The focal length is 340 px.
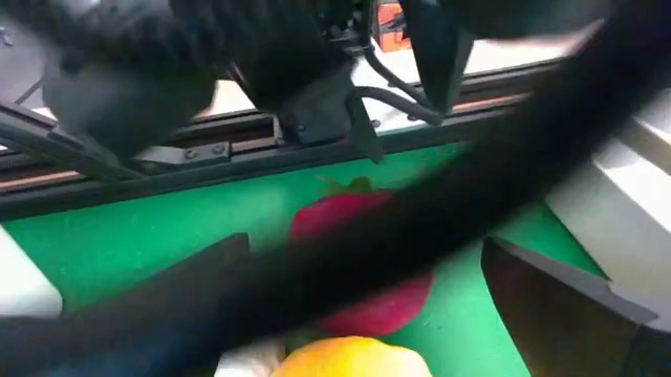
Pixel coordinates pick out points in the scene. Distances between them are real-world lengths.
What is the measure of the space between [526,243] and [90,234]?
0.279 meters

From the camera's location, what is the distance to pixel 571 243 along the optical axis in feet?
0.620

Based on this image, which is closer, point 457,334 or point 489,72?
point 457,334

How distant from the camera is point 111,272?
205mm

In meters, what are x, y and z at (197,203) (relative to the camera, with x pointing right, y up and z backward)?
(-0.099, -0.010, -0.243)

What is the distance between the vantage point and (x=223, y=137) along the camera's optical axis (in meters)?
0.285

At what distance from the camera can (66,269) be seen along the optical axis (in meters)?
0.209

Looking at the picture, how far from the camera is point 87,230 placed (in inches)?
9.16

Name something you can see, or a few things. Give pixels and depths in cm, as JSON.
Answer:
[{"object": "red fruit", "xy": [380, 310], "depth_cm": 13.8}]

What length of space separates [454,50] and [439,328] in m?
0.126

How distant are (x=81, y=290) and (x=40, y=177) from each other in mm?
119

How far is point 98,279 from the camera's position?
7.94 inches

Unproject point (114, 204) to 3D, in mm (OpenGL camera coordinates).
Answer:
(-163, -11, -250)

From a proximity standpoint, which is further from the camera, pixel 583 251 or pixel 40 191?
pixel 40 191

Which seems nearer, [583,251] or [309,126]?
[583,251]

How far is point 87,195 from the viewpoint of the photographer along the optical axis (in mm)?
249

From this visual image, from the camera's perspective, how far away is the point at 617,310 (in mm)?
62

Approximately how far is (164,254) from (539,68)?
1.150 feet
